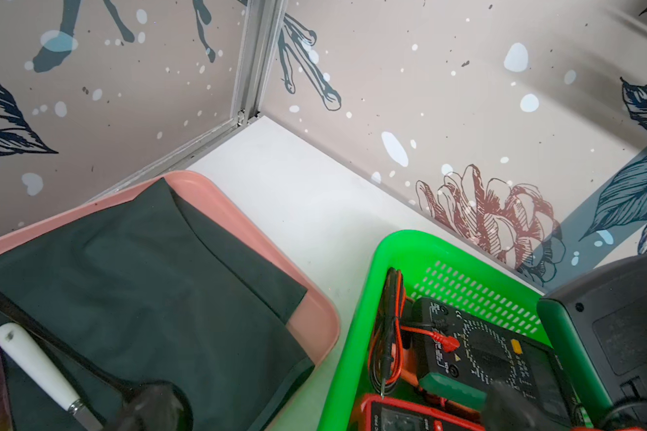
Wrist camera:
Give the straight-line distance between the bright green basket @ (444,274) and the tool tip.
29.5 cm.

